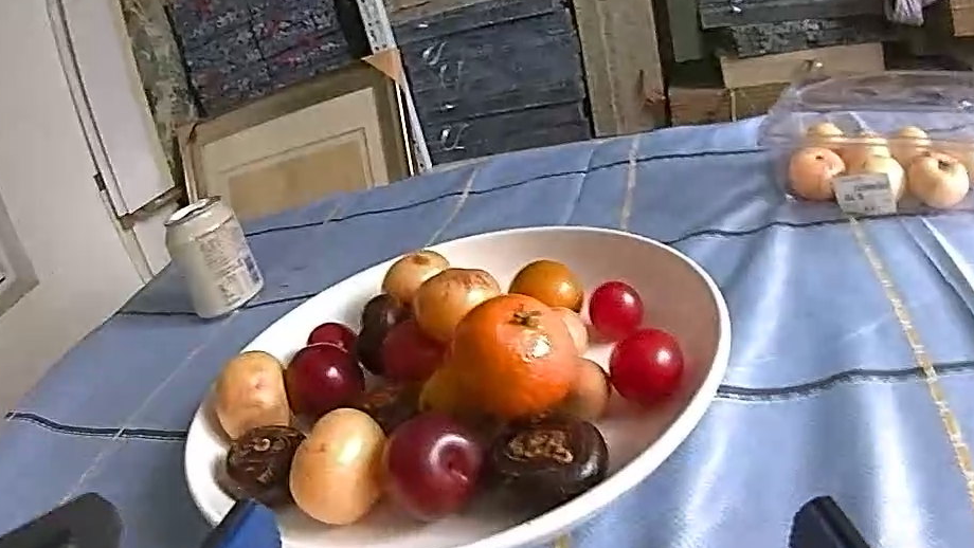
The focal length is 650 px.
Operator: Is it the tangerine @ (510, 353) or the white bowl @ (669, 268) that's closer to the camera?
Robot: tangerine
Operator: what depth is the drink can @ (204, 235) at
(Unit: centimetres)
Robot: 46.0
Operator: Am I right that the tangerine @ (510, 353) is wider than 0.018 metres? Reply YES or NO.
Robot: YES.
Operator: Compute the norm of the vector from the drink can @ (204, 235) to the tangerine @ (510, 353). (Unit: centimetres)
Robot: 35.4
